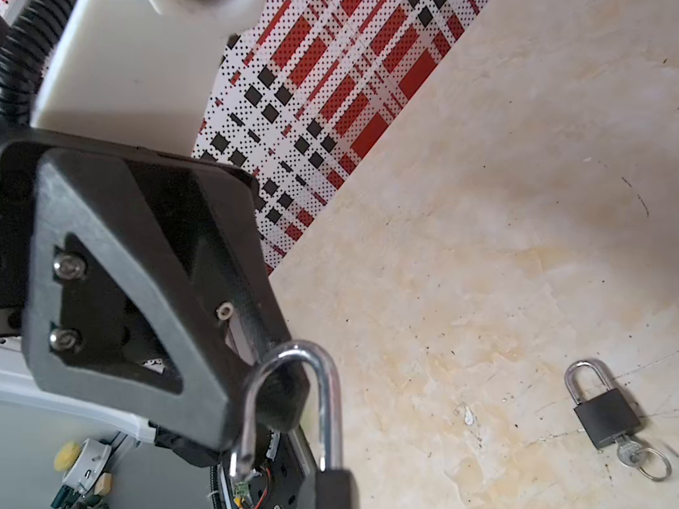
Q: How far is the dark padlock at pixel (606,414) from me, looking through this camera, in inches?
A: From the lens, the dark padlock at pixel (606,414) is about 11.9 inches away.
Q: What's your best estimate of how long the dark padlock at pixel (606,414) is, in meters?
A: The span of the dark padlock at pixel (606,414) along its longest direction is 0.061 meters.
